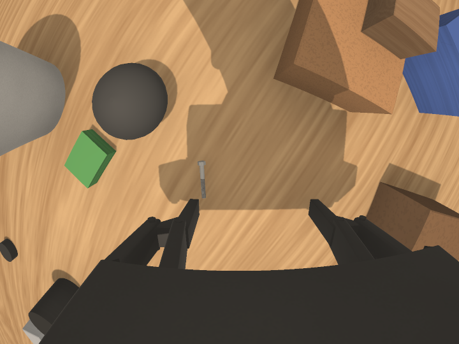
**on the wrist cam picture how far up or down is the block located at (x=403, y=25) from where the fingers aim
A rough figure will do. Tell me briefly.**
Just 4 inches up.

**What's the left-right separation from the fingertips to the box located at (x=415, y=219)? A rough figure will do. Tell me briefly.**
Something like 4 inches right.

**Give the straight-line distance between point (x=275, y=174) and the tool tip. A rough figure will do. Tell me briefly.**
Point (x=275, y=174) is 1 inch away.

